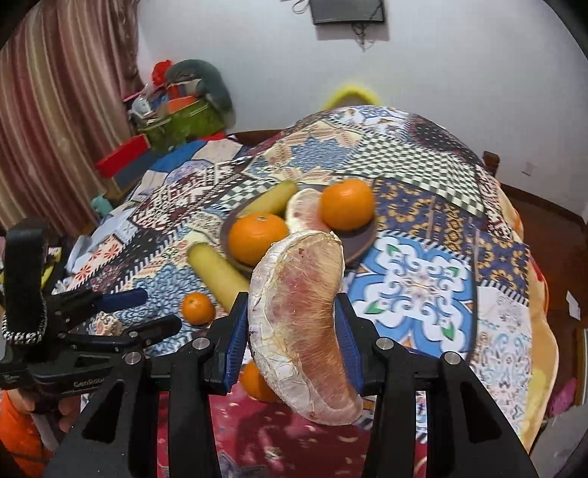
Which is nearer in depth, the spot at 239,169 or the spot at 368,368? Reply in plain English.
The spot at 368,368 is nearer the lens.
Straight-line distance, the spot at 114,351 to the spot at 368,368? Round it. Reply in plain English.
Looks like 15 cm.
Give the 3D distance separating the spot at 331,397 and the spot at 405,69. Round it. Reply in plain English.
They're about 145 cm apart.
